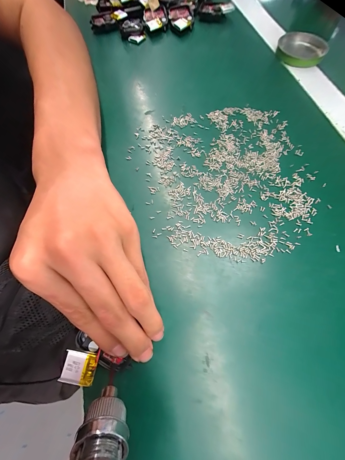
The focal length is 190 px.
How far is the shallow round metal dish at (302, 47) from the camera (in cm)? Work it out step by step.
Opposite edges: (276, 49), (329, 49)
Real size ≈ 7.5 cm
Size in the image = 329 - 276 = 53 px
Depth = focal length · real size / size in the image = 190 · 7.5 / 53 = 26.9 cm
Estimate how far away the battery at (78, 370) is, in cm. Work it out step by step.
Opposite edges: (82, 351), (74, 385)
Real size ≈ 2.3 cm
Size in the image = √((82 - 74)² + (385 - 351)²) = 35 px
Depth = focal length · real size / size in the image = 190 · 2.3 / 35 = 12.5 cm
